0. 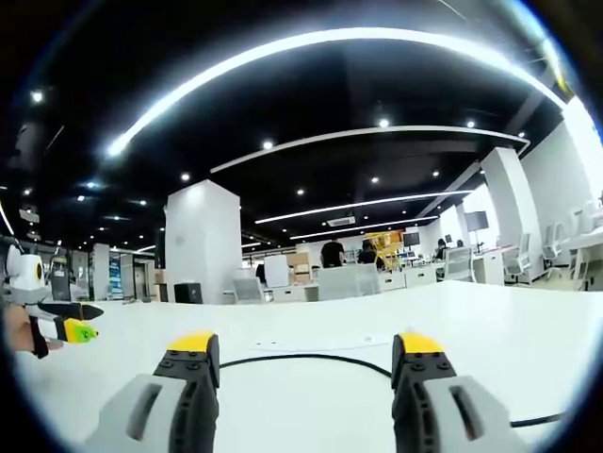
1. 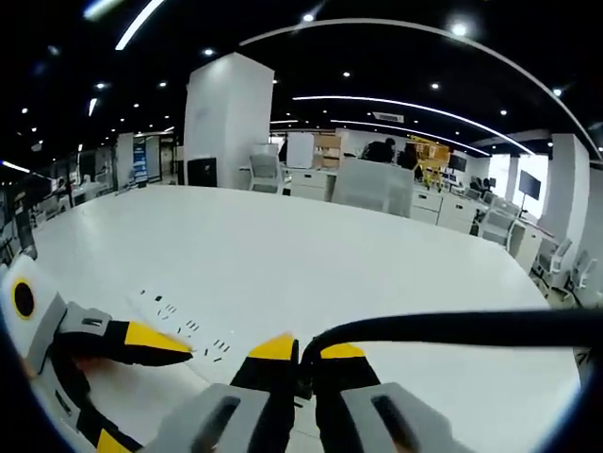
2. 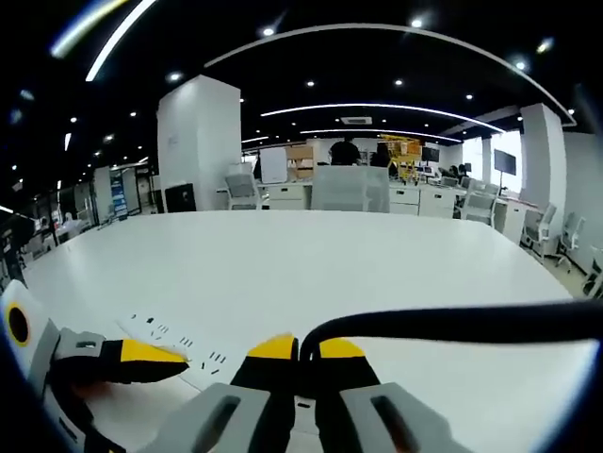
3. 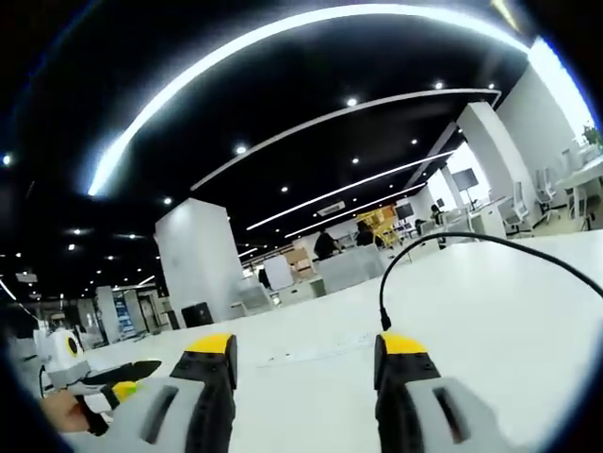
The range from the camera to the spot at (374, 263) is 1.33 m.
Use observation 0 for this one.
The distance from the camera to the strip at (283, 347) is 0.37 m.
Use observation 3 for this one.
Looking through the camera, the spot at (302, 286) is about 2.31 m away.
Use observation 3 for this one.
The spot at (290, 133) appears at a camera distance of 2.48 m.
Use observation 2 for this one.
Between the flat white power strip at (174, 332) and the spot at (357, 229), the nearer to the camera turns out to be the flat white power strip at (174, 332).
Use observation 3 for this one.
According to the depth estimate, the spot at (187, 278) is 2.63 m from the camera.
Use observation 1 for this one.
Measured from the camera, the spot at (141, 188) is 1.01 m away.
